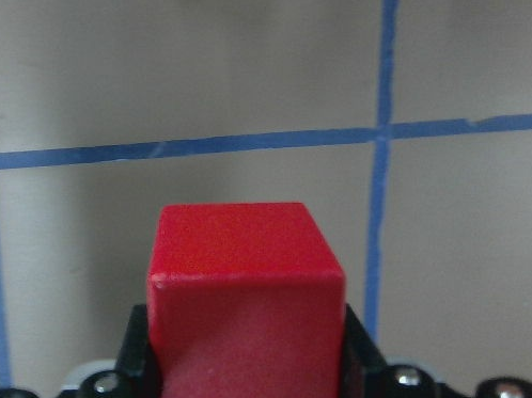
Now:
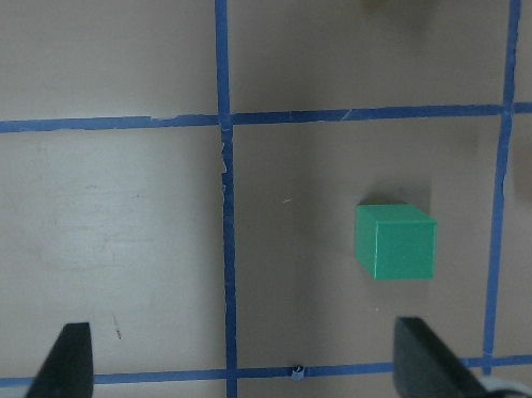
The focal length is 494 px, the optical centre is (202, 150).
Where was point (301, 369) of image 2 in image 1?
out of view
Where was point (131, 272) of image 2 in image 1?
out of view
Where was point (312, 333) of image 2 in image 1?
out of view
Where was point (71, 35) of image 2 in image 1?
out of view
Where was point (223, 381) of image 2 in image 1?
out of view
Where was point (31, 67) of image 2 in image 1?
out of view
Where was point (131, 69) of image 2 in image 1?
out of view
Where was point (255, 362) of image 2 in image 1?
out of view
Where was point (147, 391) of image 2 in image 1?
out of view
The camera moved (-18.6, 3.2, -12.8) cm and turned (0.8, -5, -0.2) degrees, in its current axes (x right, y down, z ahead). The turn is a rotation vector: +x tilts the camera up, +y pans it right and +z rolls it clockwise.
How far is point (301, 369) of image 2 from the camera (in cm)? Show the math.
In image 1: out of view, so can't triangulate
Depth by eye ≈ 46.2 cm
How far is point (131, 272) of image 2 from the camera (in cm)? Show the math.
In image 1: out of view, so can't triangulate
Depth by eye ≈ 44.7 cm
